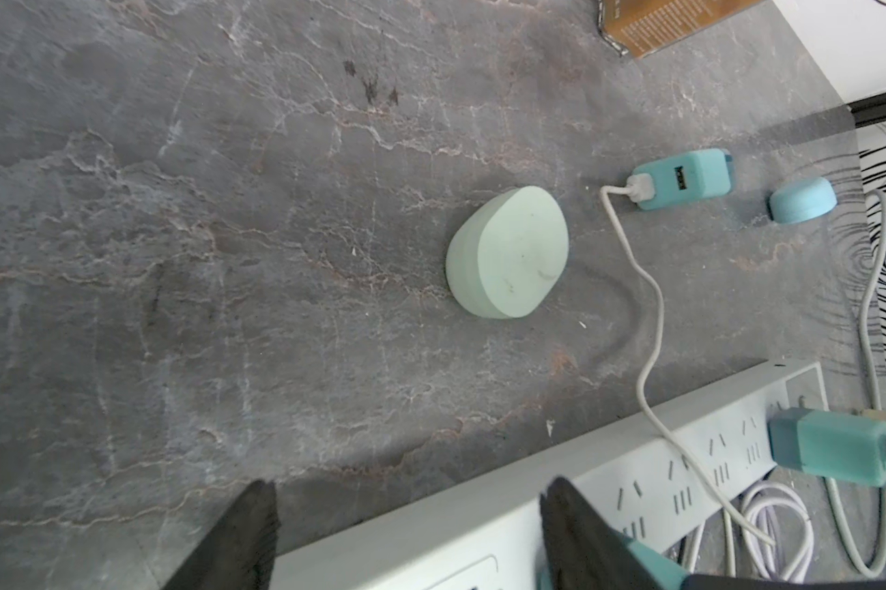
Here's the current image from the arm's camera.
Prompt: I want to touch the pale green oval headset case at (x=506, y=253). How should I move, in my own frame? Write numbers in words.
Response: Two inches right, zero inches up and four inches forward.

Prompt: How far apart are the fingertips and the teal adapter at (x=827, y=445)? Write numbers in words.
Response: Eleven inches.

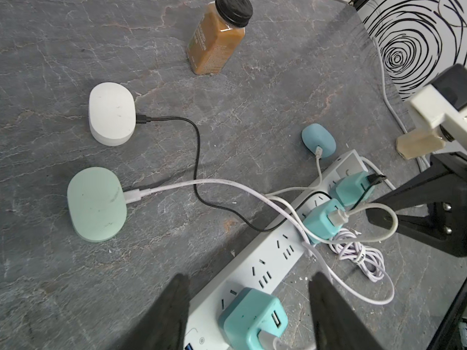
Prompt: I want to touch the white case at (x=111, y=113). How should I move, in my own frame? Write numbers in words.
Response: Five inches left, zero inches up and six inches forward.

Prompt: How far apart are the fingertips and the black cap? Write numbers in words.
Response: Ten inches.

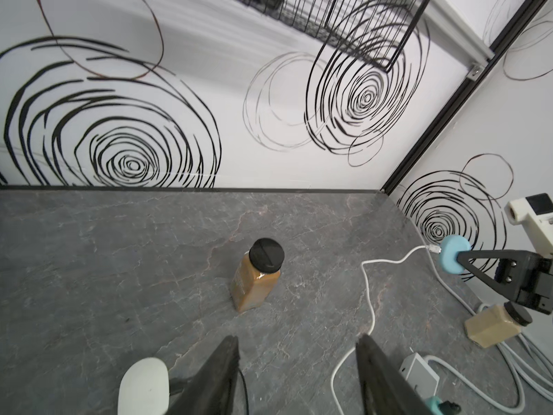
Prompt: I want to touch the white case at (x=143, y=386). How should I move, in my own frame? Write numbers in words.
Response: Six inches left, six inches down and two inches forward.

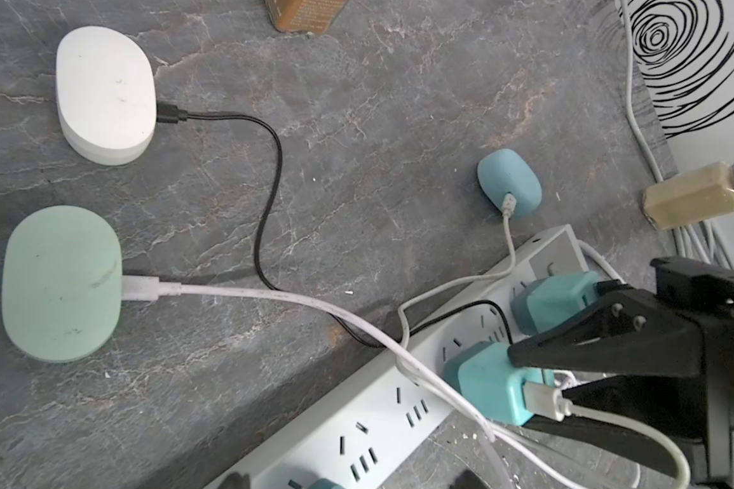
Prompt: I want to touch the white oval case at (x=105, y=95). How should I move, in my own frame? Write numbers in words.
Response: Four inches left, two inches up and five inches forward.

